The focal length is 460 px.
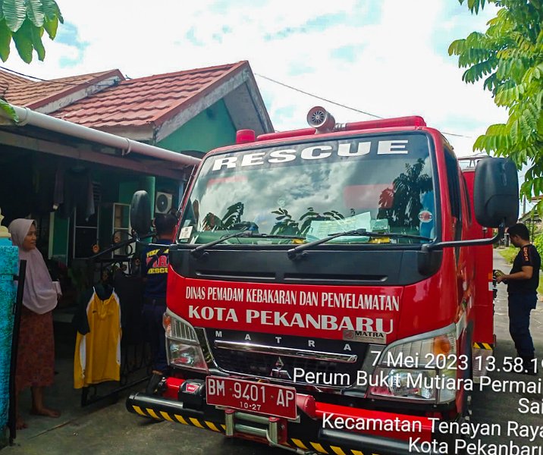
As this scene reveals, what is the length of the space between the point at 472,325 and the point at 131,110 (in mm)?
5993

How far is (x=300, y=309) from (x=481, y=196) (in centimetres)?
119

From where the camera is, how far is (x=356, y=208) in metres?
2.79

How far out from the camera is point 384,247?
2.51 meters

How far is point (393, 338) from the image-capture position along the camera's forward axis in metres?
2.41

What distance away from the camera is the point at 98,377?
4.19 meters

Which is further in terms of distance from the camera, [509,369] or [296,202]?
[509,369]

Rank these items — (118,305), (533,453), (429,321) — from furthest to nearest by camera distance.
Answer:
(118,305), (533,453), (429,321)

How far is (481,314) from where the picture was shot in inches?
183

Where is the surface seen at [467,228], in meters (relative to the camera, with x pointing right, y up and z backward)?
(1.61, -0.01, -3.75)

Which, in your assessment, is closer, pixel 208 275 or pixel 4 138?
pixel 208 275

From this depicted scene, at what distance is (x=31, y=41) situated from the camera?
8.38 ft

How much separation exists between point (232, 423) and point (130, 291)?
2.48m

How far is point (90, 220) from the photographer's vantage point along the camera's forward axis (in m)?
7.61

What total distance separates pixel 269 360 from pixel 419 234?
1.14 metres

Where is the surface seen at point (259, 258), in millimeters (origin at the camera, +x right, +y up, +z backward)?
(-71, -186, -2766)

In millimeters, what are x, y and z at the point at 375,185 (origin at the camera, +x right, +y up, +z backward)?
(635, 258, -2805)

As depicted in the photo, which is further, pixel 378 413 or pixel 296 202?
pixel 296 202

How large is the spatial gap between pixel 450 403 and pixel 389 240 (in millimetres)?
903

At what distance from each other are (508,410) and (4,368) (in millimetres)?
4431

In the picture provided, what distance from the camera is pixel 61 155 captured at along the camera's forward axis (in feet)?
16.3

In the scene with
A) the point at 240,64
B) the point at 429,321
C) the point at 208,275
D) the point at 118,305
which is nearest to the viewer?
the point at 429,321

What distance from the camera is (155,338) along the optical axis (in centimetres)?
438
